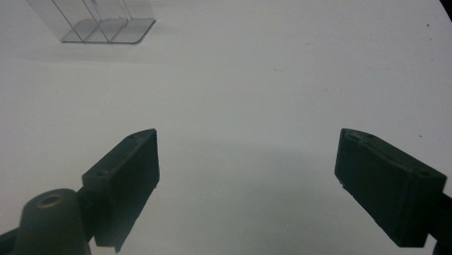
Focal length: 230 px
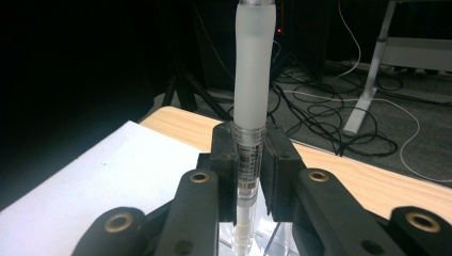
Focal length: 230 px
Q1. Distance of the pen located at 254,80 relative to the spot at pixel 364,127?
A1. 56 inches

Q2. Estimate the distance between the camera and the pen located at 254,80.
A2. 3 inches

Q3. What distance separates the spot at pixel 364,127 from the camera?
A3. 51 inches

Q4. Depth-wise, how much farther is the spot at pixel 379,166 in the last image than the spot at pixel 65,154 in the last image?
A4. 22 inches

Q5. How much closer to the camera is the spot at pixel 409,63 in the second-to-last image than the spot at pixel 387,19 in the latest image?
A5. 36 inches

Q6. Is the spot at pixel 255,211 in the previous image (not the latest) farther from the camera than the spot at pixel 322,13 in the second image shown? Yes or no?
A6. No

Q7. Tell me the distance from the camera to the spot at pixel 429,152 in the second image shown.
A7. 43 inches

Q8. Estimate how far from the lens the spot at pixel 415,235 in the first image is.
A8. 3 inches

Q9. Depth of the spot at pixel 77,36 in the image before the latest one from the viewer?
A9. 12 inches

